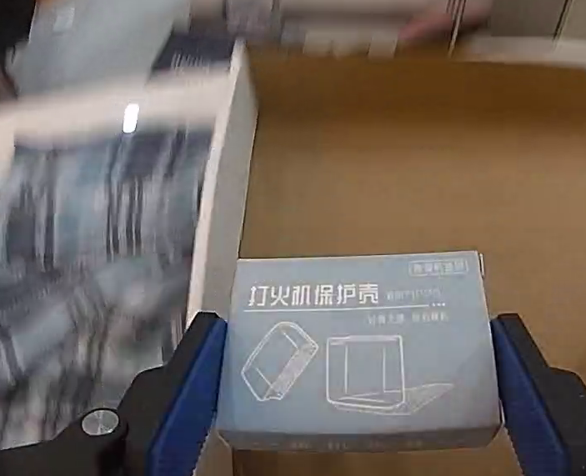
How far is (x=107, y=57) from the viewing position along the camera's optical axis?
4.880 feet

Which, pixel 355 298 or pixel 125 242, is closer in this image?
pixel 355 298

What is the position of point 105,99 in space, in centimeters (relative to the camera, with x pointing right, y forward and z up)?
(-10.7, 26.7, 7.5)

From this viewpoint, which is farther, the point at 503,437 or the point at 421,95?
the point at 421,95

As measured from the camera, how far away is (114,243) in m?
0.21

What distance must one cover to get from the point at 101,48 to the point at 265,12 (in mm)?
556

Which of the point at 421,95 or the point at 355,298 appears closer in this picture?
the point at 355,298

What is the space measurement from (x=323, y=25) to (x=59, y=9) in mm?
1041

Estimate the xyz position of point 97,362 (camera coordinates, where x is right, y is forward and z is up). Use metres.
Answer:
(-0.073, 0.179, -0.047)

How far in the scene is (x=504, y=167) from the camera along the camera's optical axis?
0.716 feet

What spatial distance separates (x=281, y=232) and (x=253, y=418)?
0.11m

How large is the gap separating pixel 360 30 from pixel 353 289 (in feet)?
4.97

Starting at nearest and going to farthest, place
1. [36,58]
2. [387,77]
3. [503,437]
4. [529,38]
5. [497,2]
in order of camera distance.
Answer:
1. [503,437]
2. [387,77]
3. [529,38]
4. [497,2]
5. [36,58]

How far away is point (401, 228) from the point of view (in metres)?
0.20

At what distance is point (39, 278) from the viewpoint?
0.652 ft

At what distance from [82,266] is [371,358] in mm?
140

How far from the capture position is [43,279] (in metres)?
0.20

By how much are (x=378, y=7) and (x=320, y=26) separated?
190mm

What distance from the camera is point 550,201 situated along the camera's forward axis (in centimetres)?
20.9

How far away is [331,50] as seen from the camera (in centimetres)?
20.5

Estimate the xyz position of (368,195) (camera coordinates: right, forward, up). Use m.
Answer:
(0.032, 0.214, 0.018)

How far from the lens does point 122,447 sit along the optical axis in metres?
0.08

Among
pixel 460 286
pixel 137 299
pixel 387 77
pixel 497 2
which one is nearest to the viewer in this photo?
pixel 460 286
